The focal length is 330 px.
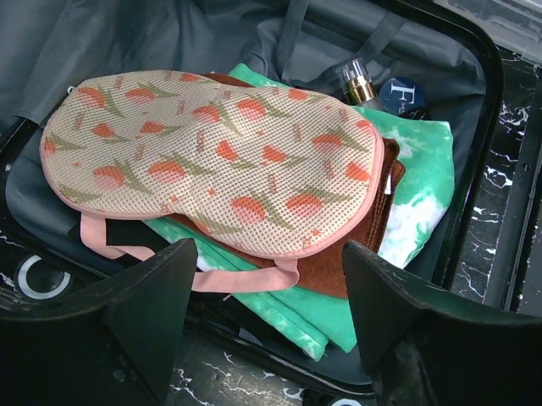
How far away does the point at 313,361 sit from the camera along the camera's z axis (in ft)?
0.94

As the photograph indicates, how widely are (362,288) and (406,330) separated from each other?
0.04 meters

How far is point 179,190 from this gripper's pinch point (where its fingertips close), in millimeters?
145

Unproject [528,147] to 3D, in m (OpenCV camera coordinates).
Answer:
(0.378, -0.086, 0.480)

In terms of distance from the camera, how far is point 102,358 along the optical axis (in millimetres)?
70

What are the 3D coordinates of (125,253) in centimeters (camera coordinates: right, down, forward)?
(-13.0, 4.2, 29.2)

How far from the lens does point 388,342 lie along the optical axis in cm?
9.2

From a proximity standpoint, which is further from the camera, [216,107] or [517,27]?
[517,27]

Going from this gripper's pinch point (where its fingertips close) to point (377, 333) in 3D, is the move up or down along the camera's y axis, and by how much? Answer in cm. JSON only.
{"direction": "down", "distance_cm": 2.0}

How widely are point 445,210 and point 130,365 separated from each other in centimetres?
32.1

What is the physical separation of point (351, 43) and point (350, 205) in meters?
0.26

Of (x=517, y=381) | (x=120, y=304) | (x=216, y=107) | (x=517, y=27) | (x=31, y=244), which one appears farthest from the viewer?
(x=517, y=27)

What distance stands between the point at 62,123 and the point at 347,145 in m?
0.26

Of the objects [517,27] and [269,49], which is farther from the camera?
[517,27]

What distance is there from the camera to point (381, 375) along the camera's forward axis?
0.320 feet

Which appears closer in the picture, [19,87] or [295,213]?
[295,213]

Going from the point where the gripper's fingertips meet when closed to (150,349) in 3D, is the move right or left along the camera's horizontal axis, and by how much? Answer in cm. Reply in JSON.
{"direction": "left", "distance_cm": 3.4}

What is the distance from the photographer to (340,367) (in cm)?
28.9

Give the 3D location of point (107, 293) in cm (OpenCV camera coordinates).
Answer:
(-4.3, 2.3, 8.5)

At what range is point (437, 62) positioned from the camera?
1.286ft

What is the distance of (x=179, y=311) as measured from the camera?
0.412 feet

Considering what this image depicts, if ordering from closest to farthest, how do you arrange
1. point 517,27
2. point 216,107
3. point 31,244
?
point 31,244, point 216,107, point 517,27

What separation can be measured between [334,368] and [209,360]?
14.8cm

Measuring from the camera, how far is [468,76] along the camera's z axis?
0.38 meters

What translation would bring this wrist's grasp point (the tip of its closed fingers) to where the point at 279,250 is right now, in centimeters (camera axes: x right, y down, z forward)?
(0.8, 1.7, 11.7)

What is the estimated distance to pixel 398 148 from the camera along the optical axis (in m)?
0.32

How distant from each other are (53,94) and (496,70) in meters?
0.46
